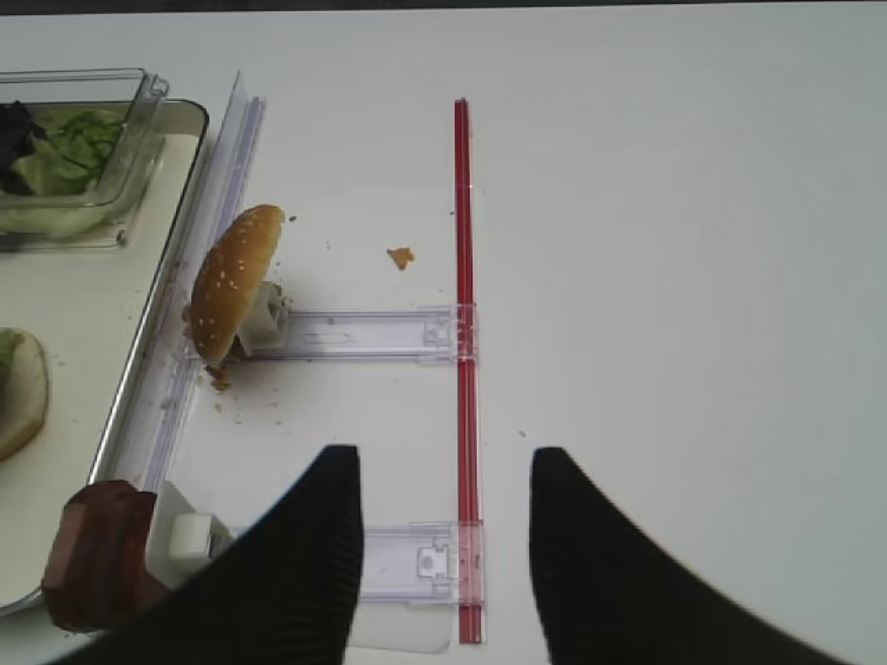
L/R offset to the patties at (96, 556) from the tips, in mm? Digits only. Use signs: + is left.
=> 141
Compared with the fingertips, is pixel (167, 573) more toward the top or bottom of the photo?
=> bottom
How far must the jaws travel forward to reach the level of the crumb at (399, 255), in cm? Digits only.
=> 33.1
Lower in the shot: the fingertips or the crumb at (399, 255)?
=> the fingertips
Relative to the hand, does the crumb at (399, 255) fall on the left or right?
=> left
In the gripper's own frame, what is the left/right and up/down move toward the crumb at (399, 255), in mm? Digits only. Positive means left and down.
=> 29, 56
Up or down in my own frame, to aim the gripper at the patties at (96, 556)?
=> down
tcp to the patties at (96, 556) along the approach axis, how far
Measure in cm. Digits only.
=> 12.3
